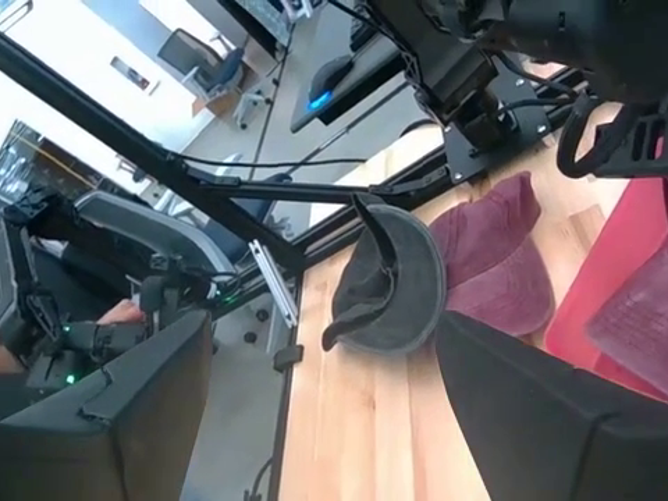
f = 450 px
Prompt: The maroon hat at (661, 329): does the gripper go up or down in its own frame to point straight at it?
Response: down

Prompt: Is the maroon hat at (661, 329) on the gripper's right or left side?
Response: right

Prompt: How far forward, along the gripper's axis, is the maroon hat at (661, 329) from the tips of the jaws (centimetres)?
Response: 15.8 centimetres

